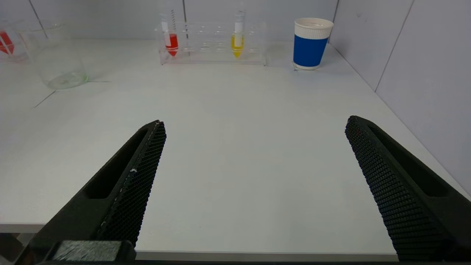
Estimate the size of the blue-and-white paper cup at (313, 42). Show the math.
True span ~ 10.8 cm
Edge pixels: (312, 69), (314, 18)
Apparent span = sqrt((314 - 312)**2 + (69 - 18)**2) = 51 px
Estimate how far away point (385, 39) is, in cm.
41.7
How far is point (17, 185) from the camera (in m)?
0.263
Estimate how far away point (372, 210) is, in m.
0.244
